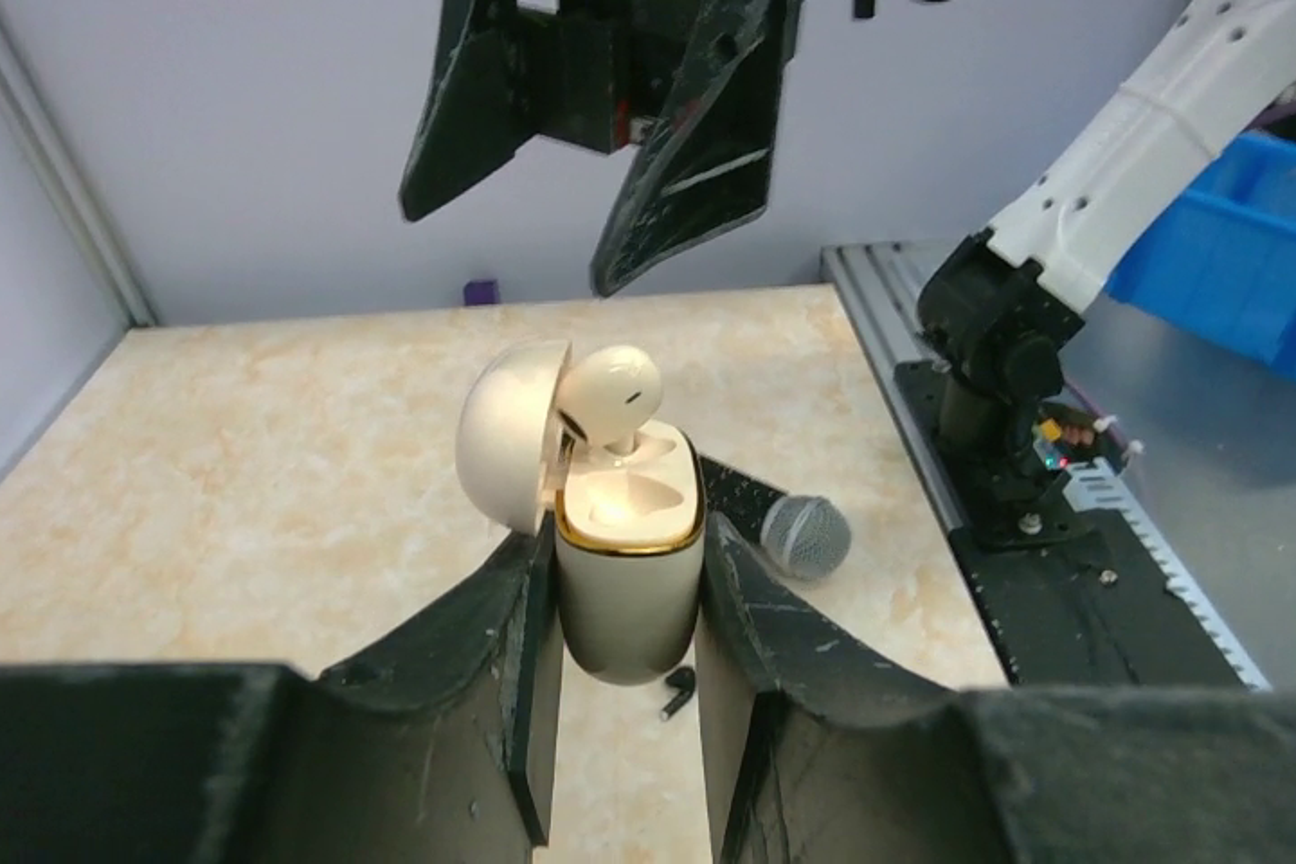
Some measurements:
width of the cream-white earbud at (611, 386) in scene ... 15 millimeters.
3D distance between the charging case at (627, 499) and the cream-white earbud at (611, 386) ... 18 millimeters.
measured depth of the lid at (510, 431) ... 108 millimeters.
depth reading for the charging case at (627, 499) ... 117 millimeters.
